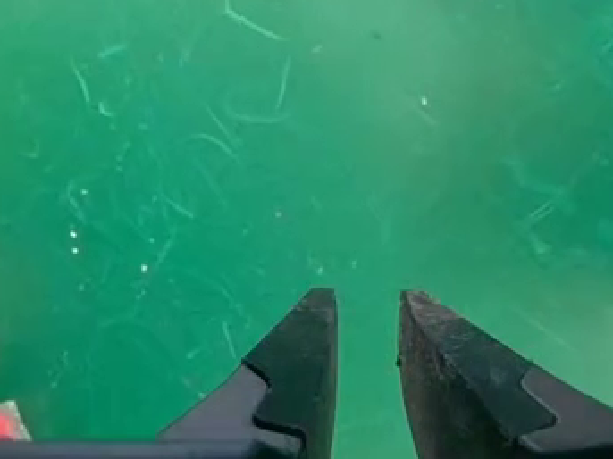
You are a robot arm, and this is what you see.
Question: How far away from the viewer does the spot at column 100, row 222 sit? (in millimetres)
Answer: 245

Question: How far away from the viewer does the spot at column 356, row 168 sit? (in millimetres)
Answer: 179

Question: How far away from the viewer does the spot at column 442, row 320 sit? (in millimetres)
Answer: 88

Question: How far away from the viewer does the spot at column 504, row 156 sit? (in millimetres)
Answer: 154

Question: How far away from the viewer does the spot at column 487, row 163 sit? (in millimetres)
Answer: 157

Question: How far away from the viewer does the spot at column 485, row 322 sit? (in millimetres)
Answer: 165

